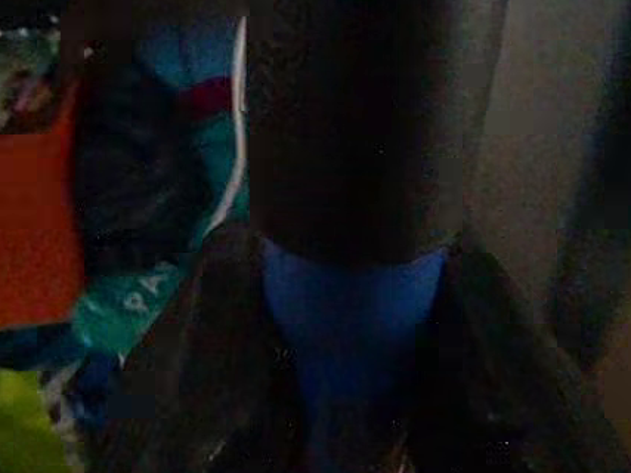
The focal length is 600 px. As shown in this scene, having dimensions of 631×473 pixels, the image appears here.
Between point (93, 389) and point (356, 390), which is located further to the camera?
point (93, 389)

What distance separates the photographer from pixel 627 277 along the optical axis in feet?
1.369

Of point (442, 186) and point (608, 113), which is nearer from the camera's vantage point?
point (442, 186)

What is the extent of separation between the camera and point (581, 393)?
0.210 ft

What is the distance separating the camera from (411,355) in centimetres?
7.1

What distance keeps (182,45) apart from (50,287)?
15.27 inches

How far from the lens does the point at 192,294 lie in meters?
0.067

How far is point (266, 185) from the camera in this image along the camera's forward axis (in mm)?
60

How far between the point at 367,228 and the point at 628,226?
0.404 m

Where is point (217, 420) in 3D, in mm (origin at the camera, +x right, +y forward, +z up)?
(-9, 57, -17)

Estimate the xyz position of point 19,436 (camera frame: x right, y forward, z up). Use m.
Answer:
(-0.344, 0.684, -0.233)

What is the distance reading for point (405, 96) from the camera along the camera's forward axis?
54 millimetres

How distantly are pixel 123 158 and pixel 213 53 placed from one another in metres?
0.328

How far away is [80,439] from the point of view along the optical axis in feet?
2.323

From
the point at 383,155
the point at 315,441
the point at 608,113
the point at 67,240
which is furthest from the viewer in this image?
the point at 67,240

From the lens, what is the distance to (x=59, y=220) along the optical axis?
488 mm

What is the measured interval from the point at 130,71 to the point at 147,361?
0.559 metres

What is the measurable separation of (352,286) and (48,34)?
25.26 inches

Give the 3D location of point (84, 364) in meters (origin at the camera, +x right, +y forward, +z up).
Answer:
(-0.267, 0.681, -0.148)

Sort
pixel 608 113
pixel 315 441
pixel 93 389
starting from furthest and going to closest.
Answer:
pixel 93 389 → pixel 608 113 → pixel 315 441

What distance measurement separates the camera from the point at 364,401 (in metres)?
0.072

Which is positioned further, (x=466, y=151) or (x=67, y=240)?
(x=67, y=240)
